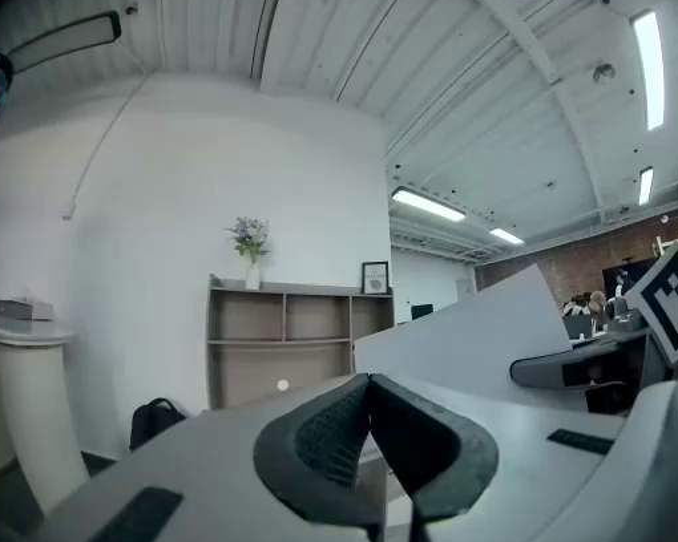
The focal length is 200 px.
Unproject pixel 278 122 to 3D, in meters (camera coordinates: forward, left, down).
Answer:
(1.249, 0.454, -1.047)

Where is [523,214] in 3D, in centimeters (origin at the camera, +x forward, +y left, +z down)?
(320.0, -390.6, -128.4)

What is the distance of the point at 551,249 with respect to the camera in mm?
3782

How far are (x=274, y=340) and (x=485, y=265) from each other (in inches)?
272.97

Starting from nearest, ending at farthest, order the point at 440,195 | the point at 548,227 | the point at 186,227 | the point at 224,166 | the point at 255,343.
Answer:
the point at 255,343 → the point at 186,227 → the point at 224,166 → the point at 440,195 → the point at 548,227

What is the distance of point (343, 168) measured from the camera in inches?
53.27

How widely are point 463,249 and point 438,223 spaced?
5.917 ft

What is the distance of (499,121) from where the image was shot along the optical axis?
4.872 ft

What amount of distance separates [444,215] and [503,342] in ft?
9.994

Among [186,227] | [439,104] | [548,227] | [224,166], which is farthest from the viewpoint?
[548,227]

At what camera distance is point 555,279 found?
3609mm

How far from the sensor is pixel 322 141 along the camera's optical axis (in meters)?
1.345

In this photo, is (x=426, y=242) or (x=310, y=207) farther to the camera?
(x=426, y=242)

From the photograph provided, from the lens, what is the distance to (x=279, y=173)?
45.71 inches

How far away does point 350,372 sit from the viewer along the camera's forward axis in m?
0.910

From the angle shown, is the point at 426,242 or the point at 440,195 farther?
the point at 426,242

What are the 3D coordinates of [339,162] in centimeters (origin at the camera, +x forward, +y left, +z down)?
(135.3, 1.0, -77.6)

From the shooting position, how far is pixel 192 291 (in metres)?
0.862

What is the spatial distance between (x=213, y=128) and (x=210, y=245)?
2.674ft

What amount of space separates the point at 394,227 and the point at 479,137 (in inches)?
99.89

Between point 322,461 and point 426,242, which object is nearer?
point 322,461

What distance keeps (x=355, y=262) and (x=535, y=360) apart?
1104 mm

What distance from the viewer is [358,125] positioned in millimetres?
1551
